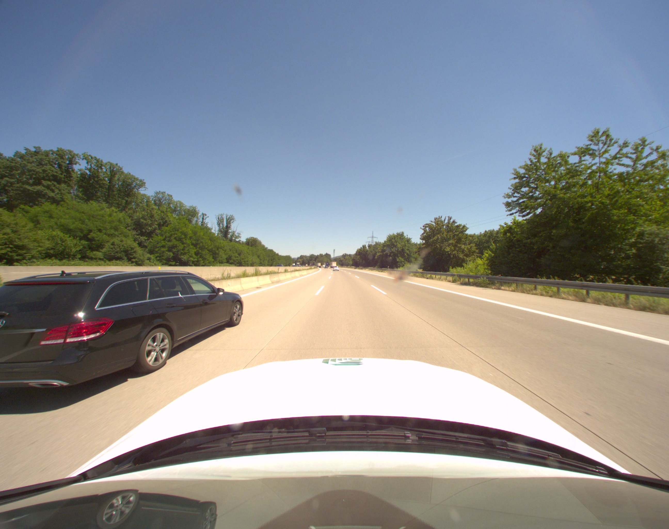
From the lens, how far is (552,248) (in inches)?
631

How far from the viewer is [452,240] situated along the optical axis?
3308 cm

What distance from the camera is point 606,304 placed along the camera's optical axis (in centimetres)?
885

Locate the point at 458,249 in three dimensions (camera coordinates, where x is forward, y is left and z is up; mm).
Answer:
(33706, -16110, 1771)

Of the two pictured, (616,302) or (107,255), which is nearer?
(616,302)

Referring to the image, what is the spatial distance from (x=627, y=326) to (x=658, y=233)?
974 cm

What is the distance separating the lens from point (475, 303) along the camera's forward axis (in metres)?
9.47

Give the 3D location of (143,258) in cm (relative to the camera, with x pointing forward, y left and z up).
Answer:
(3823, 2988, 60)

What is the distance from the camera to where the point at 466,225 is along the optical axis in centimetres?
3386

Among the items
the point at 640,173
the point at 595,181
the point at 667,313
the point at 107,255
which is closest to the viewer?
the point at 667,313

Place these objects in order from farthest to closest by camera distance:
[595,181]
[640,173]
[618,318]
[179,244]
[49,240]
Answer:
[179,244], [49,240], [595,181], [640,173], [618,318]

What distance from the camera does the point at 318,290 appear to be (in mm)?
16085

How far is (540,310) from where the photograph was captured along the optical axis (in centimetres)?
788

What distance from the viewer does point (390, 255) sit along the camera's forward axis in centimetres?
6815

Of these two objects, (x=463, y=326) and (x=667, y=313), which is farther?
(x=667, y=313)

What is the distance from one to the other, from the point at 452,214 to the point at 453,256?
18.1ft

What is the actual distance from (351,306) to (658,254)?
14306 mm

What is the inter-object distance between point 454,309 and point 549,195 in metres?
13.1

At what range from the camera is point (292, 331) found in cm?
585

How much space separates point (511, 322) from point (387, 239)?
2519 inches

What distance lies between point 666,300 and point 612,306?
124 cm

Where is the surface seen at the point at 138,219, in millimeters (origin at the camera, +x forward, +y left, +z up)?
(44422, 35574, 7676)

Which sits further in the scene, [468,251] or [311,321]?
[468,251]
